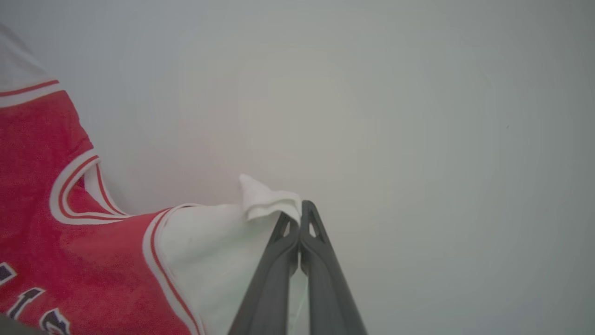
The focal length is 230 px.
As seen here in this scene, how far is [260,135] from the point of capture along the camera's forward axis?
0.27 m
